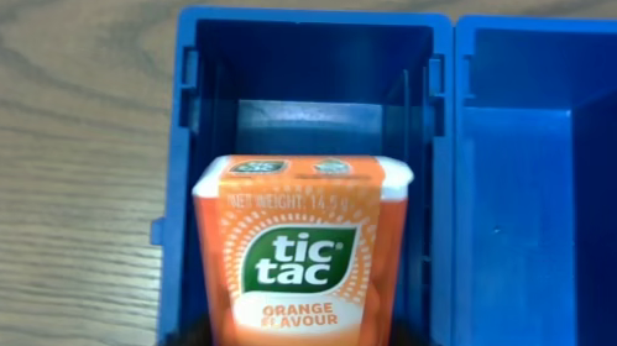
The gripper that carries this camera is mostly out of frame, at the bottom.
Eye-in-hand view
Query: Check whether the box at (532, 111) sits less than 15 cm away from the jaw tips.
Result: No.
